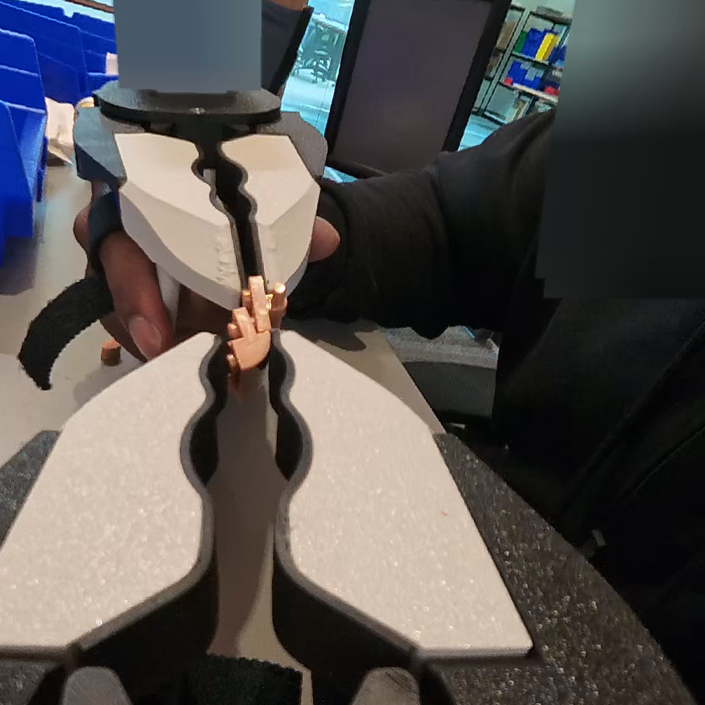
<question>Which is closer to where the photo was taken from, the surface at (619, 583) or the surface at (120, 107)?</question>
<answer>The surface at (120, 107) is nearer the lens.</answer>
<question>Which one is more distant from the lens: the surface at (549, 585) or the surface at (103, 211)?</question>
<answer>the surface at (103, 211)</answer>
<question>In this picture, how far from the camera is the surface at (426, 641)? A rough figure will do.</question>
<answer>Close to 0.06 metres.</answer>
<question>Depth reading at the surface at (648, 674)? A rough figure will do.</question>
<answer>I'd estimate 0.07 metres.</answer>
<question>The surface at (426, 641) to the surface at (619, 583), how far? A rough figure will do.</question>
<answer>Close to 0.25 metres.</answer>
<question>So how far is the surface at (180, 561) from the surface at (648, 674)? A rough figure will do.</question>
<answer>0.05 metres or so.</answer>
<question>For this image, determine the depth of the surface at (180, 561). A rough figure will do.</question>
<answer>It's 0.07 metres away.</answer>
<question>What's the length of the vector from the surface at (103, 211) to the surface at (549, 585)? A rough figure will do.</question>
<answer>The distance is about 0.18 metres.</answer>
